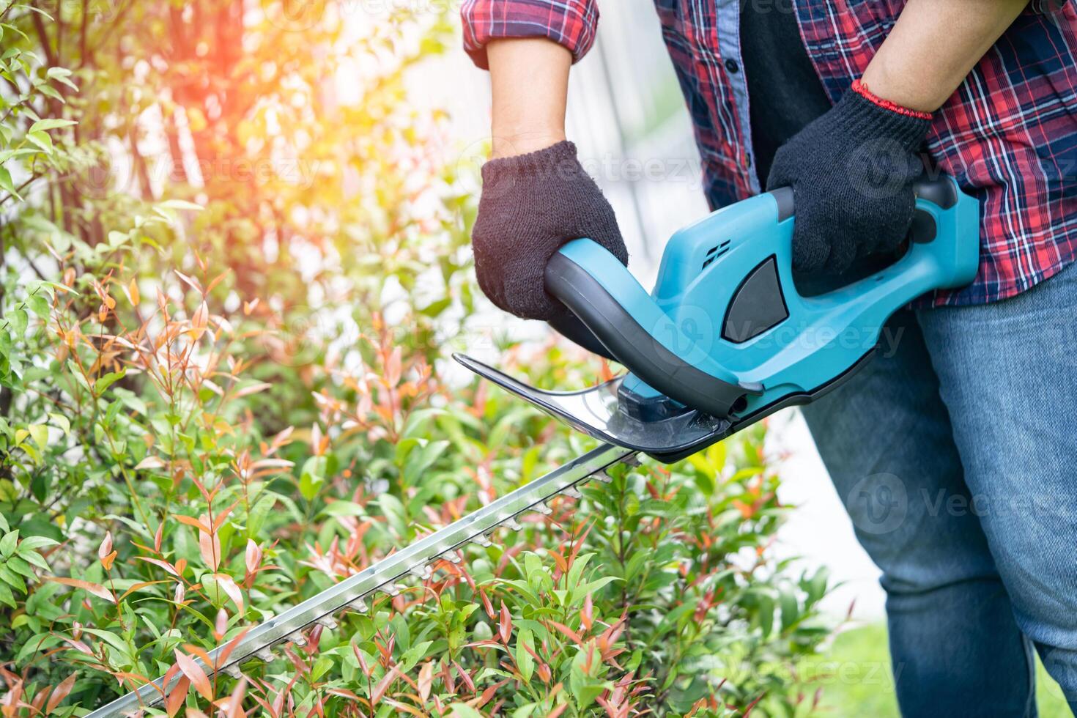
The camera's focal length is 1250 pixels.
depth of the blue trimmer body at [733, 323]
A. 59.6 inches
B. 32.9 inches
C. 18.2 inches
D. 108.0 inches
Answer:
B
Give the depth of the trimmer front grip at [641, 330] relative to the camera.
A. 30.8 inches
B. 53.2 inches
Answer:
A
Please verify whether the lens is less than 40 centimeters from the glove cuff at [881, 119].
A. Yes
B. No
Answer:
B
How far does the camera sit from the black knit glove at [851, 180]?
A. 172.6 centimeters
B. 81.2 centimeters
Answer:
B
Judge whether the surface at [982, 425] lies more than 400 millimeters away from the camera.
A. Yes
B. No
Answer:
A
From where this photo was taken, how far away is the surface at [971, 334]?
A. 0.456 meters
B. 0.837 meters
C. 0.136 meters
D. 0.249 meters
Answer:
B
